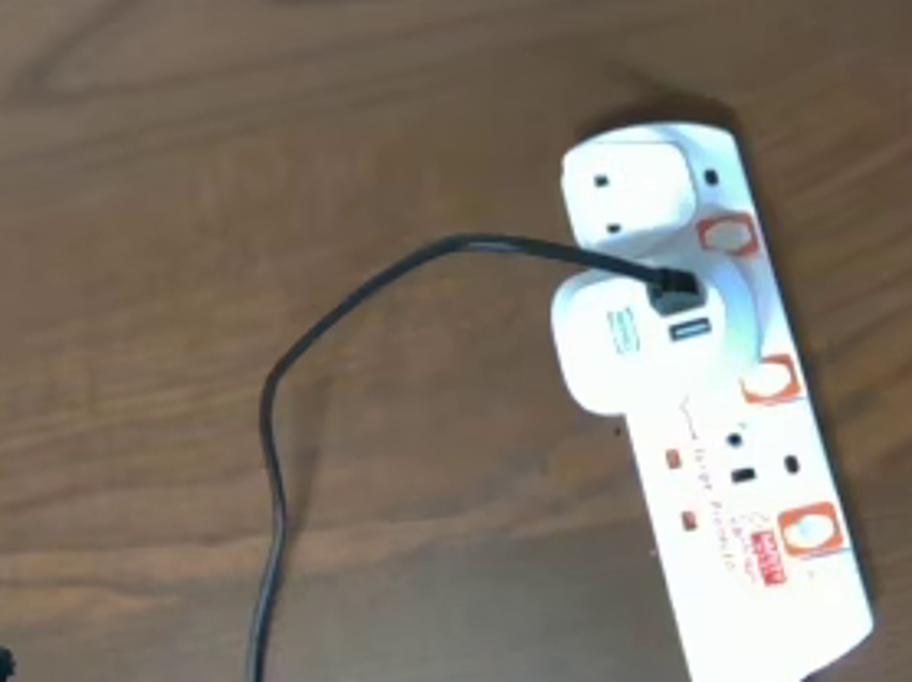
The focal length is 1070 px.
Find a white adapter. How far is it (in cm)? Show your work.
Pixel: (690, 368)
Edge pixels: (653, 527), (832, 474)
Size in pixels = √((832 − 653)² + (527 − 474)²) = 187 px
Actual size ≈ 6.6 cm
Depth = focal length × actual size ÷ size in pixels = 1070 × 6.6 ÷ 187 = 37.8 cm
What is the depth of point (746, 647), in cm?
36.9
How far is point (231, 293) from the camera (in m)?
0.465
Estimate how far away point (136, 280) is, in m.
0.477
